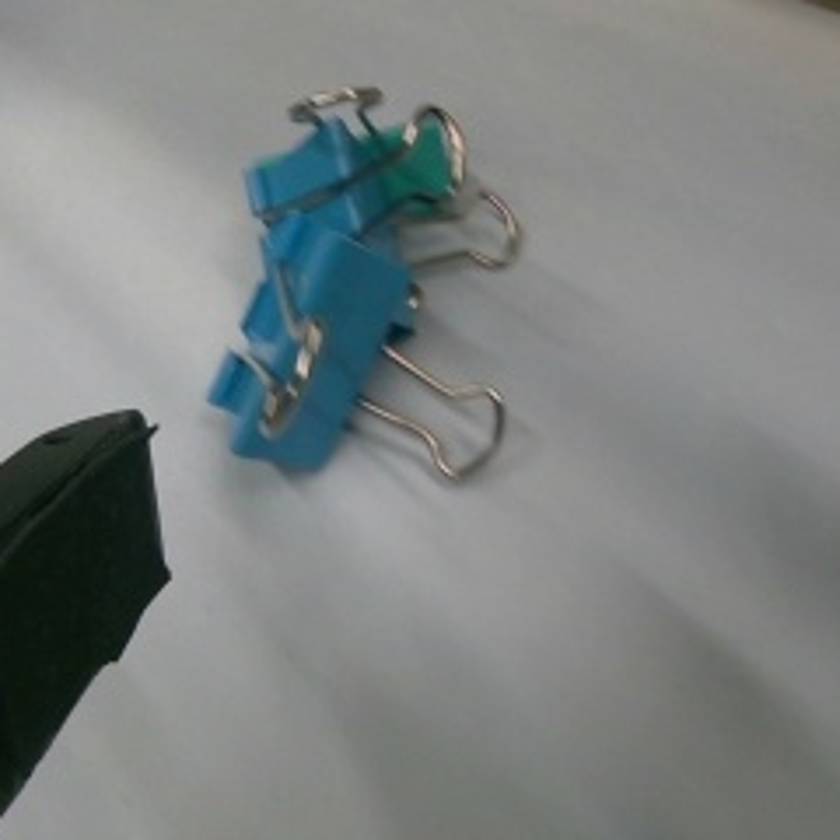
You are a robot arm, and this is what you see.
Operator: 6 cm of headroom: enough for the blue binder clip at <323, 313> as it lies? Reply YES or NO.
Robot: YES
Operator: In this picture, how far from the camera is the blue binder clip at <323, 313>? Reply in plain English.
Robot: The camera sees the blue binder clip at <323, 313> at a depth of 14.0 cm.
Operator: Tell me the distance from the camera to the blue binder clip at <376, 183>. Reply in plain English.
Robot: Seen from the camera, the blue binder clip at <376, 183> lies at a depth of 15.4 cm.
